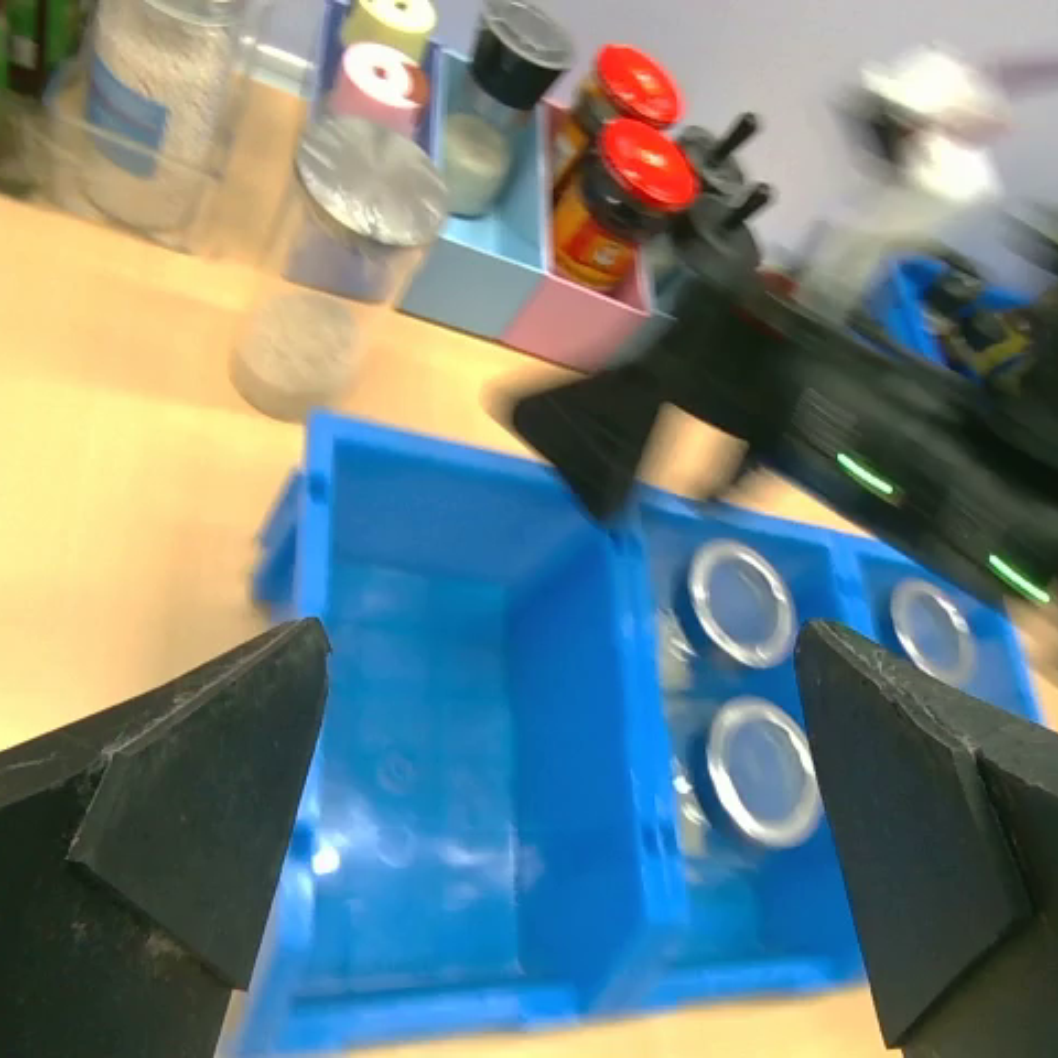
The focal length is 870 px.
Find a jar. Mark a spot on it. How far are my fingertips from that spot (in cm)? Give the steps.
Where the fingertips would meet: at (560, 636), depth ≈ 14.9 cm
Jar: at (635, 181), depth ≈ 49.5 cm
Ahead = object depth - fingertip depth = 49.5 - 14.9 = 34.6 cm
Right of the fingertips ≈ 2.9 cm
Down from the fingertips ≈ -22.3 cm
Total distance = sqrt(ahead^2 + right^2 + down^2) = sqrt(34.6^2 + 2.9^2 + (-22.3)^2) = 41.3 cm
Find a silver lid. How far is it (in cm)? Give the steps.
Location: (375, 188)
Opposite edges: (299, 174), (445, 190)
Apparent size = sqrt((445 - 299)^2 + (190 - 174)^2) = 147 px
Real size ≈ 6.5 cm
Depth = focal length * real size / apparent size = 870 * 6.5 / 147 = 38.5 cm
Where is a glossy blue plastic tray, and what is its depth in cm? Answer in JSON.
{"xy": [488, 871], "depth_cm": 42.1}
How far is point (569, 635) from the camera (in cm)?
42.1
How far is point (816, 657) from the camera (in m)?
0.145
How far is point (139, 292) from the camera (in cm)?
45.6
